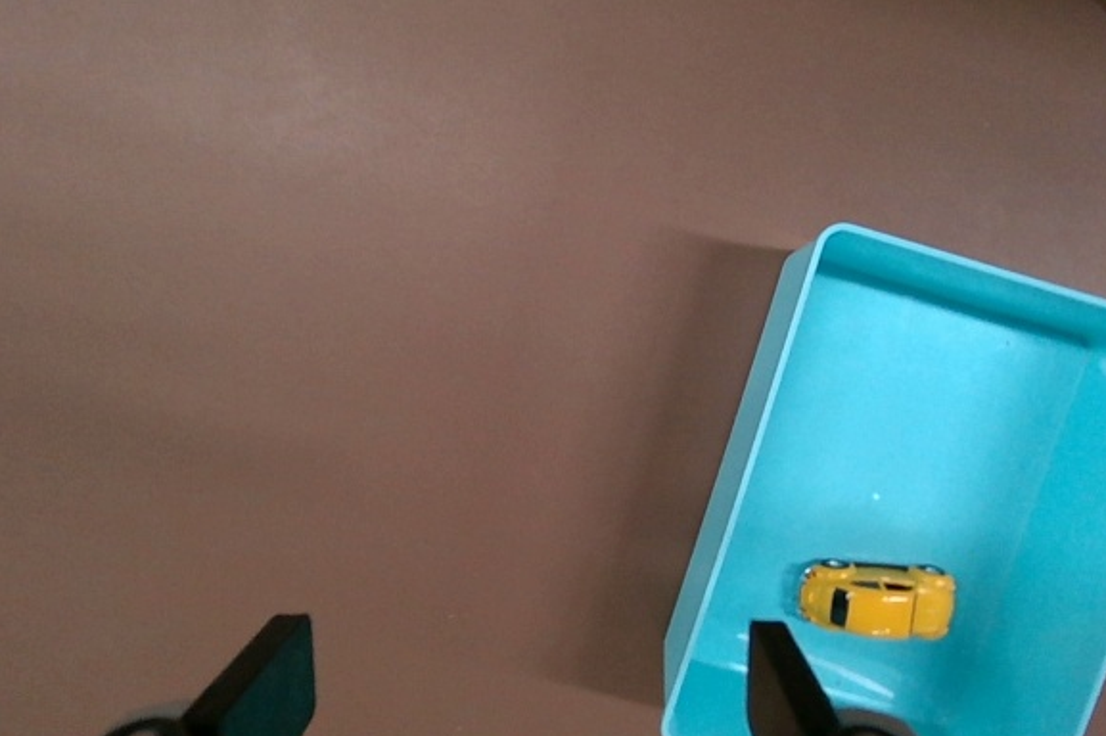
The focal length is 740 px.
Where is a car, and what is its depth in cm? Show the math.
Location: (878, 600)
Edges: (799, 595), (954, 607)
Apparent size = √((954 - 799)² + (607 - 595)²) = 155 px
Real size ≈ 10.4 cm
Distance from the camera = focal length · real size / apparent size = 740 · 10.4 / 155 = 49.7 cm
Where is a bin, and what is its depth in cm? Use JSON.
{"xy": [738, 460], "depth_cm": 44.2}
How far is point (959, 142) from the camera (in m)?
0.49
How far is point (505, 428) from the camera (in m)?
0.52
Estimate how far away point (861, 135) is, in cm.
49.2
